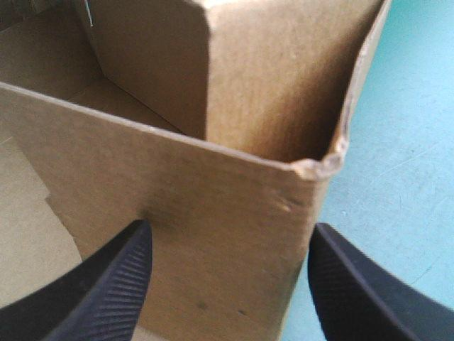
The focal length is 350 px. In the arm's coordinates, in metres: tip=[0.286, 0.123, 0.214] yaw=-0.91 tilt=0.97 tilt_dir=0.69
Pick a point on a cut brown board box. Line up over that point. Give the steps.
Cut brown board box: pixel (232, 213)
Going straight down, the gripper lands at: (230, 246)
Gap right in the picture ≈ 0.001 m
Gap up in the picture ≈ 0.002 m
Picture right, in the arm's axes = (cos(yaw), sin(yaw)) = (cos(-0.91), sin(-0.91)) = (0.614, -0.790)
Picture up, in the arm's axes = (-sin(yaw), cos(yaw)) = (0.790, 0.614)
Move = gap right · picture right + gap up · picture up = 0.001 · (0.614, -0.790) + 0.002 · (0.790, 0.614) = (0.002, 0.000) m
Goal = tip + move = (0.286, 0.123) + (0.002, 0.000) = (0.288, 0.123) m
Distance to move = √(0.002² + 0.000²) = 0.002 m
Lined up before the move (within 0.02 m)? 0.002 < 0.02, so yes
